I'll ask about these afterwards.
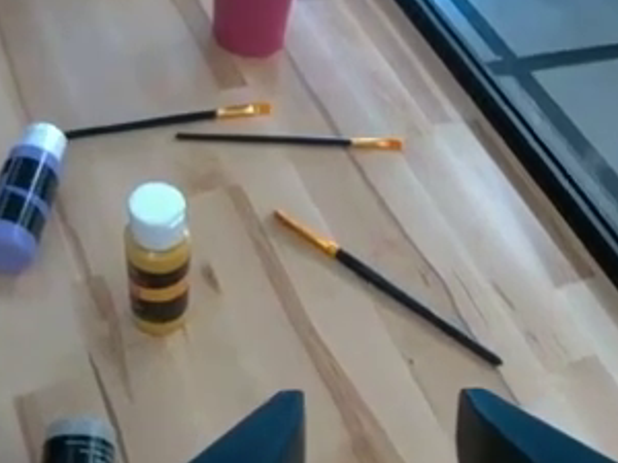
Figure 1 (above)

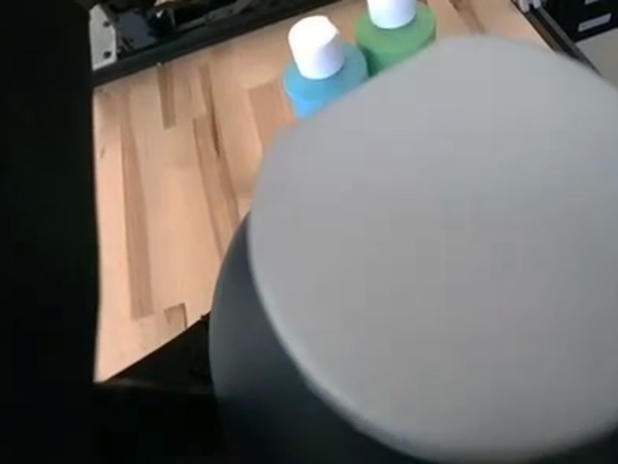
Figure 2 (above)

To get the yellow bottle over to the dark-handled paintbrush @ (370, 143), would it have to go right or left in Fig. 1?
right
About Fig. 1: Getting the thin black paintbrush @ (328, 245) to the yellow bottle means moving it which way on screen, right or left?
left
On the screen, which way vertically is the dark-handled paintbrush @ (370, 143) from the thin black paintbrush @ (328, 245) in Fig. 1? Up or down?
up
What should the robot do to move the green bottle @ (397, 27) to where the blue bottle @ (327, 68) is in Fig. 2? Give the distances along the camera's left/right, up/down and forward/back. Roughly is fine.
4 centimetres to the left, 3 centimetres down, 3 centimetres back
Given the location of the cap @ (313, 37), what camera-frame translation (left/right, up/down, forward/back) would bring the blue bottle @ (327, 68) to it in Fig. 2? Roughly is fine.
1 centimetre to the left, 2 centimetres up, 1 centimetre forward
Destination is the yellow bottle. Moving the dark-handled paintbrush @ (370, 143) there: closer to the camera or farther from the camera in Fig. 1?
closer
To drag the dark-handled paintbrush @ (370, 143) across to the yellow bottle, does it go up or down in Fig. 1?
down
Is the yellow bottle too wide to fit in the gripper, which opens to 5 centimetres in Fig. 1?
no
